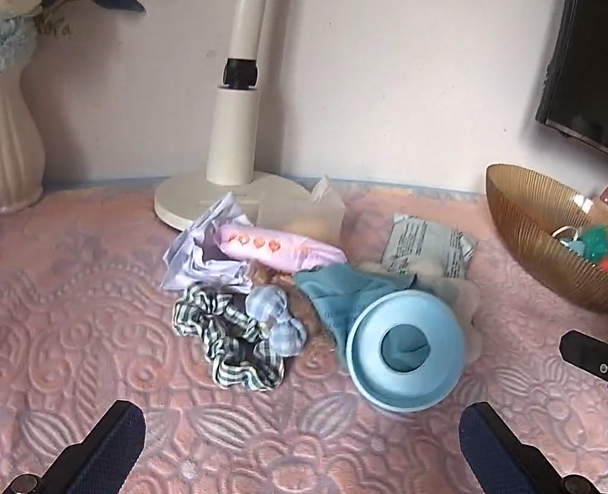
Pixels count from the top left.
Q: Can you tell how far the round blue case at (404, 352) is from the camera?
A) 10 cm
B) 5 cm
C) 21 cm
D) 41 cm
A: C
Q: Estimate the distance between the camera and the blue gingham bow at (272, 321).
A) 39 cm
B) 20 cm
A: B
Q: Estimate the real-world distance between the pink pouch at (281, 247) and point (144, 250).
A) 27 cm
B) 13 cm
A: B
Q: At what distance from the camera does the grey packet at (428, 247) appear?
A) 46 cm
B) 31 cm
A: B
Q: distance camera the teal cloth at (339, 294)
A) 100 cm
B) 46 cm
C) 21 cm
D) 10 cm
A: C
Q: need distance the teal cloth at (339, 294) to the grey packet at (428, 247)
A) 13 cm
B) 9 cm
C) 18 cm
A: A
